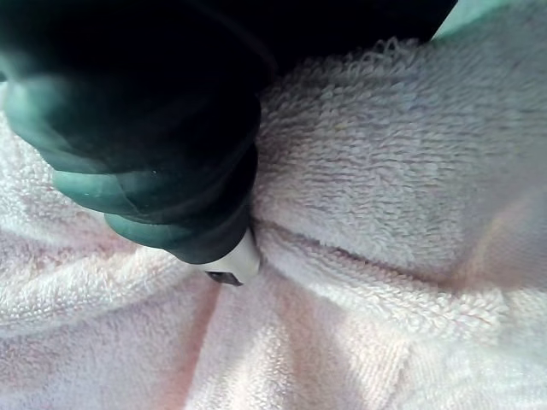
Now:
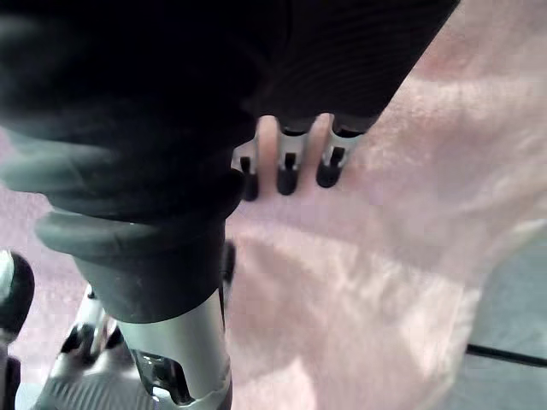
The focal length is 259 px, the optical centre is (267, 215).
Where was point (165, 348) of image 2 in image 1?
moved
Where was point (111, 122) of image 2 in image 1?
on the gripper
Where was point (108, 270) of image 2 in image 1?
on the gripper
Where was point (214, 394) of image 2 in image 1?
on the gripper
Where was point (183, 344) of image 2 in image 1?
moved
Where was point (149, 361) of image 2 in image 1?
on the gripper
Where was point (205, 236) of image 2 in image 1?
on the gripper
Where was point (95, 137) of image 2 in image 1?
on the gripper
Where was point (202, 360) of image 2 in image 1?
on the gripper
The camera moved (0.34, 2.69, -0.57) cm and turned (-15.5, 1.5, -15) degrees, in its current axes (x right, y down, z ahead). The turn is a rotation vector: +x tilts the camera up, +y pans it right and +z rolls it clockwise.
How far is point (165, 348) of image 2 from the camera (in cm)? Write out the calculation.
Match in image 1: it moved, so can't triangulate
Depth by eye ≈ 7.5 cm
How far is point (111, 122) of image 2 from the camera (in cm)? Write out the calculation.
Match in image 1: it moves with the camera, so can't triangulate
Depth by eye ≈ 4.3 cm
